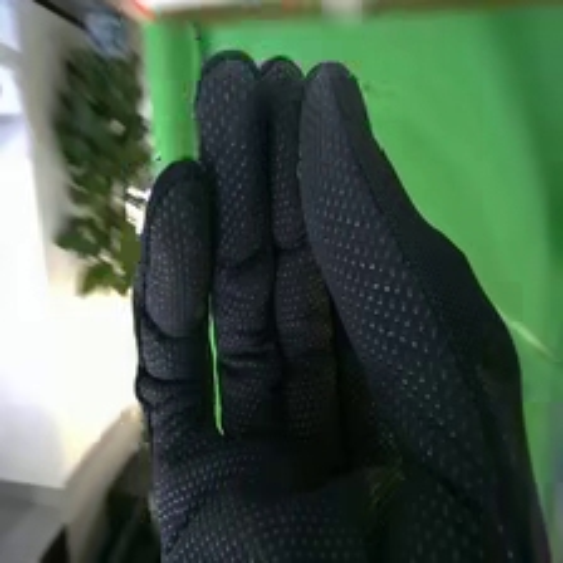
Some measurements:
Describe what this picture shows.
A black, dotted, glove-like hand is held up in front of a bright green surface, with a blurry leafy plant and a pale, brightly lit area to the left.
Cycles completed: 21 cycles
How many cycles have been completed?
21 cycles have been completed.
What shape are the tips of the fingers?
Rounded
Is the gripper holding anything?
No object can be seen in the gripper's grasp.
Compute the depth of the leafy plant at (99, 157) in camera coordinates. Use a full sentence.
The distance from the camera to the leafy plant at (99, 157) is 2.46 m.
